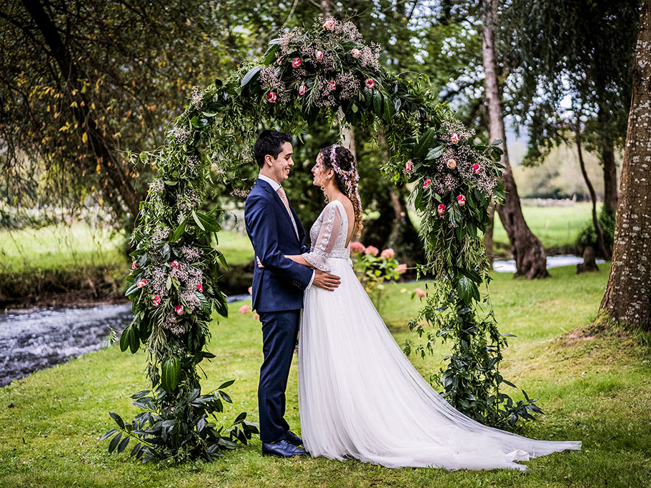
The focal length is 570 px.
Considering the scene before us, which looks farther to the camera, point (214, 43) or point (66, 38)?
point (214, 43)

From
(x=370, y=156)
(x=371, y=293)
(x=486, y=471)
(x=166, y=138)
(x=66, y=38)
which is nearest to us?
(x=486, y=471)

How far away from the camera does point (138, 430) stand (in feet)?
13.7

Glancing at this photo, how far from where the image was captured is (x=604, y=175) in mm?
16609

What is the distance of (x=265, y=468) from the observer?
387 cm

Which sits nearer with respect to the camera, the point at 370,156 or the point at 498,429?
the point at 498,429

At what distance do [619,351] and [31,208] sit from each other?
287 inches

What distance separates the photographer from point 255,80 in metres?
4.18

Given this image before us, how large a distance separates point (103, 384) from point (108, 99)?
4652 millimetres

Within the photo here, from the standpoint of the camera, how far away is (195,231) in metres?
4.21

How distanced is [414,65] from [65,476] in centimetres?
1302

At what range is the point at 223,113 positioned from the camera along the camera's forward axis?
170 inches

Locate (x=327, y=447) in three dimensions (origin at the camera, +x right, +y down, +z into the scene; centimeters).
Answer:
(2, 143, 401)

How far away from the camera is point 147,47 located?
917cm

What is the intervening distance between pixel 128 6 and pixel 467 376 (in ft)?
21.8

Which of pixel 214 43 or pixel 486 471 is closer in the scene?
pixel 486 471

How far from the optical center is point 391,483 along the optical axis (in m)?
3.55

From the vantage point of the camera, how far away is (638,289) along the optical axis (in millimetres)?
5799

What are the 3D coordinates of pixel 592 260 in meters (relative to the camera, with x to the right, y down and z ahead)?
(6.52, 0.40, 13.89)

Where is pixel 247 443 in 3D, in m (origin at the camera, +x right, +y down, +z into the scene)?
(-0.62, 1.58, 4.52)

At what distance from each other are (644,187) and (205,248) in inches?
173

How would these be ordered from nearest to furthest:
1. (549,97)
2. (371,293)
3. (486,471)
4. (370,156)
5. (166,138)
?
(486,471), (166,138), (371,293), (549,97), (370,156)

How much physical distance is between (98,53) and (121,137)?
130 centimetres
